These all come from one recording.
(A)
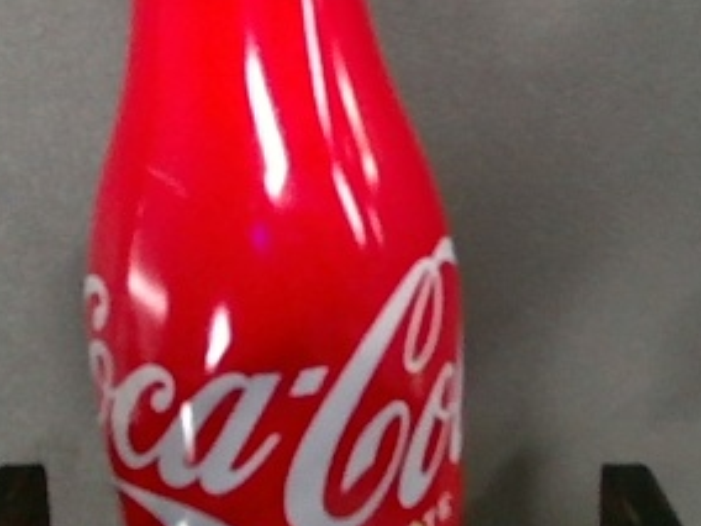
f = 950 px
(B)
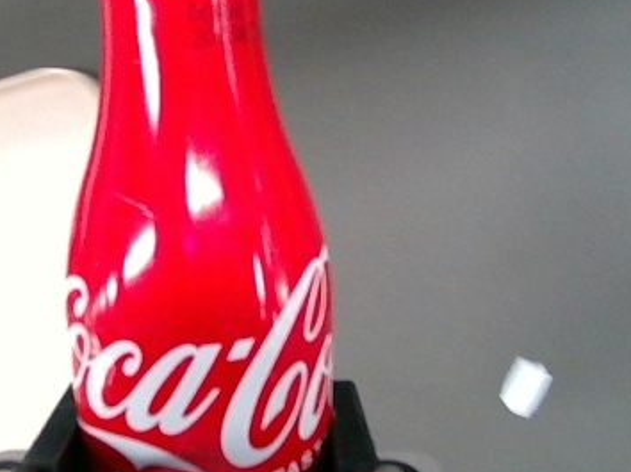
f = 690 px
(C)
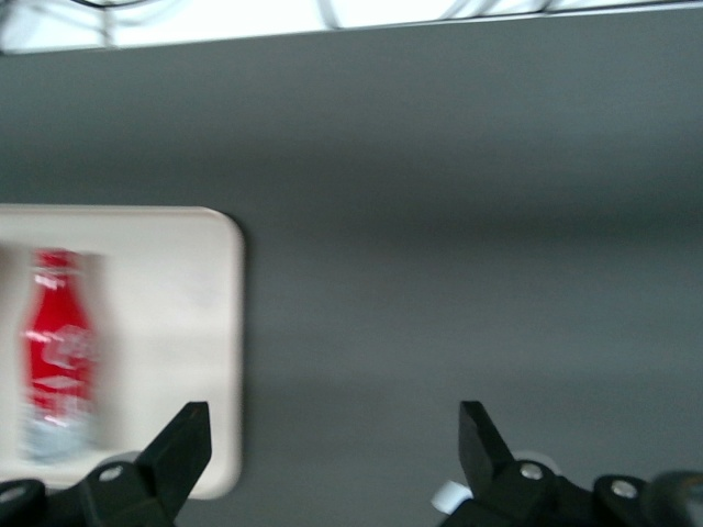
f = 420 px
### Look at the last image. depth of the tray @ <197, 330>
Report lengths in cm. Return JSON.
{"estimate_cm": 40.0}

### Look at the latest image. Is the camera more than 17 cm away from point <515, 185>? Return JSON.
{"estimate": true}

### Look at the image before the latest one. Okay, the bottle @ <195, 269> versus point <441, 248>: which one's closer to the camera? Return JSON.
{"estimate": "bottle @ <195, 269>"}

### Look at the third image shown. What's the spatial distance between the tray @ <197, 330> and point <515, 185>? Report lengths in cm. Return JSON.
{"estimate_cm": 32.3}

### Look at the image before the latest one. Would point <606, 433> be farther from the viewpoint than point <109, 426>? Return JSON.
{"estimate": true}

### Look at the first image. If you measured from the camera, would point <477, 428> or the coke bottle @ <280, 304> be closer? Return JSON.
{"estimate": "coke bottle @ <280, 304>"}

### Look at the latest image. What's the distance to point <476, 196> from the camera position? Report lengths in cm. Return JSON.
{"estimate_cm": 38.7}

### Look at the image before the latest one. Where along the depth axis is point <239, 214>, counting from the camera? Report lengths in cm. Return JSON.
{"estimate_cm": 10.8}

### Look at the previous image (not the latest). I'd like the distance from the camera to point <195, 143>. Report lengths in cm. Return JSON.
{"estimate_cm": 10.5}

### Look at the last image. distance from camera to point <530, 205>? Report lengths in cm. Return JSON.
{"estimate_cm": 38.4}

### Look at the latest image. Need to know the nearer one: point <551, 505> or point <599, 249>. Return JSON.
{"estimate": "point <551, 505>"}

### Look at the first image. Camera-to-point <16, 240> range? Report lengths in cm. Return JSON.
{"estimate_cm": 15.6}

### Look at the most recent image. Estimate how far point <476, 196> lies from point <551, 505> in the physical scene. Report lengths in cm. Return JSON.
{"estimate_cm": 32.9}

